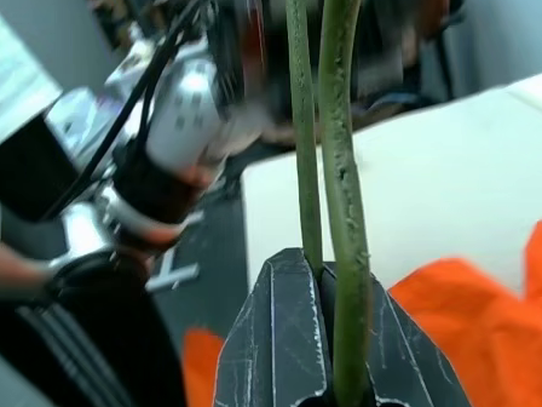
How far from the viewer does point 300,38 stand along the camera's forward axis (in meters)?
0.09

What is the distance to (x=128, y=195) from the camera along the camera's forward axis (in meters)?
0.33

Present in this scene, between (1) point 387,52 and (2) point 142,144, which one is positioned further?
(2) point 142,144

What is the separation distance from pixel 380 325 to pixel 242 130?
0.23m

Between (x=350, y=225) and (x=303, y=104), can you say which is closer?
(x=350, y=225)

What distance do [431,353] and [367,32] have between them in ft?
0.46

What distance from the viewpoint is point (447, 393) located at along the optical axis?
5.9 centimetres

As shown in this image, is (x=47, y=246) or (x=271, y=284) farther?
(x=47, y=246)

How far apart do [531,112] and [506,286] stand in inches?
12.73

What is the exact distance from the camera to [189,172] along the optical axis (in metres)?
0.31

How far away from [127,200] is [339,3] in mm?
289

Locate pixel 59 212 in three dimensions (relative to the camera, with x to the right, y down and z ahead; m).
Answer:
(-0.157, 0.007, 0.357)

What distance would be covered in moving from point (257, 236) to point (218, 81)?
34.6 centimetres

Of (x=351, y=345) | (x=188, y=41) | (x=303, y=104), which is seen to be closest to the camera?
(x=351, y=345)

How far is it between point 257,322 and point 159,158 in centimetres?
25.6

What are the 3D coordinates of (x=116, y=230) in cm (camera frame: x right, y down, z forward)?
(-10.9, 1.9, 33.9)

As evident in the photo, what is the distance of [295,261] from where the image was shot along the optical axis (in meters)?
0.08

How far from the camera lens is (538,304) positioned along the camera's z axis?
1.066 ft

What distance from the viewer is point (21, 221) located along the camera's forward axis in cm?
34.9

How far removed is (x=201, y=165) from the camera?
1.022 feet

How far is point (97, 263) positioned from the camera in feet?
1.09

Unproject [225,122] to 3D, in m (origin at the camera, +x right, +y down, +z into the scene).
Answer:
(-0.026, -0.047, 0.283)

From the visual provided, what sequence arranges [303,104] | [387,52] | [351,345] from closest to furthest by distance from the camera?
[351,345] → [303,104] → [387,52]
